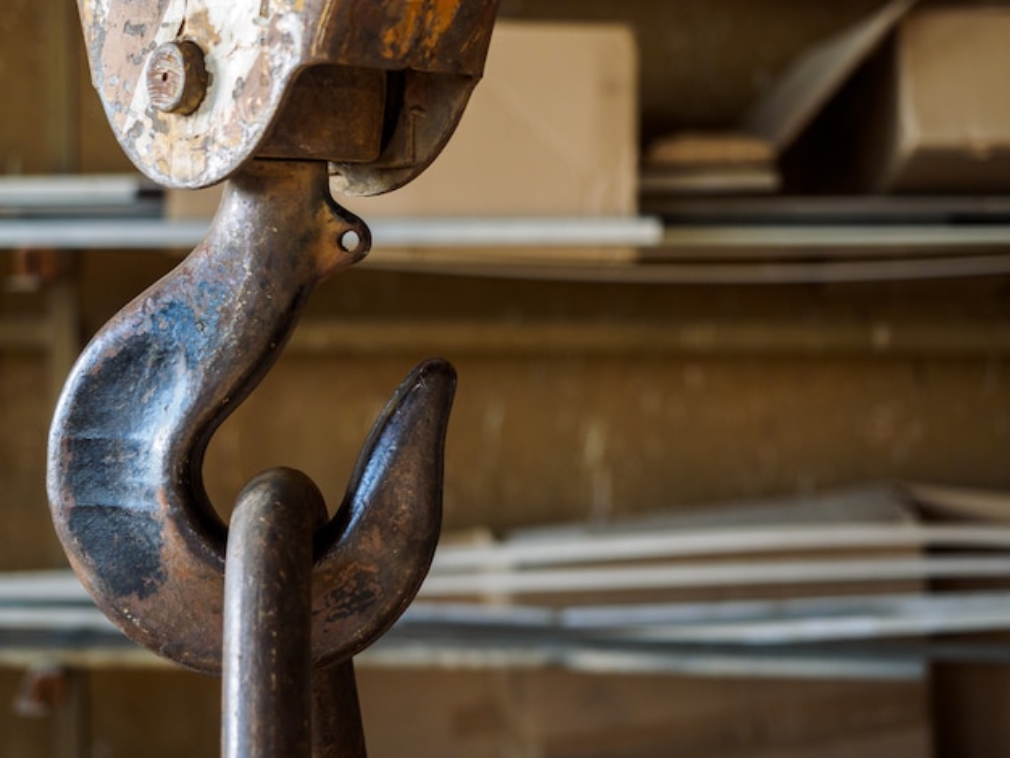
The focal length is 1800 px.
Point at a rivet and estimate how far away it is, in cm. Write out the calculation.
Pixel: (176, 78)
Edge pixels: (175, 112), (178, 42)
Size in the image = √((178 - 175)² + (112 - 42)²) = 70 px
Physical size ≈ 3.0 cm
Depth = focal length × physical size / size in the image = 1800 × 3.0 / 70 = 77.1 cm
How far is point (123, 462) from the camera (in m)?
0.80
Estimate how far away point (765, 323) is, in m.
2.67
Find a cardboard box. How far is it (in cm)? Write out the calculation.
Pixel: (525, 136)
Edge pixels: (170, 216), (634, 94)
Size in the image = √((634 - 170)² + (216 - 94)²) = 480 px
Physical size ≈ 56.3 cm
Depth = focal length × physical size / size in the image = 1800 × 56.3 / 480 = 211.1 cm
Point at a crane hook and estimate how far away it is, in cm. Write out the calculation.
Pixel: (183, 407)
Edge pixels: (217, 668), (255, 160)
Size in the image = √((255 - 217)² + (668 - 160)²) = 509 px
Physical size ≈ 22.6 cm
Depth = focal length × physical size / size in the image = 1800 × 22.6 / 509 = 79.9 cm
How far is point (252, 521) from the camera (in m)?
0.75
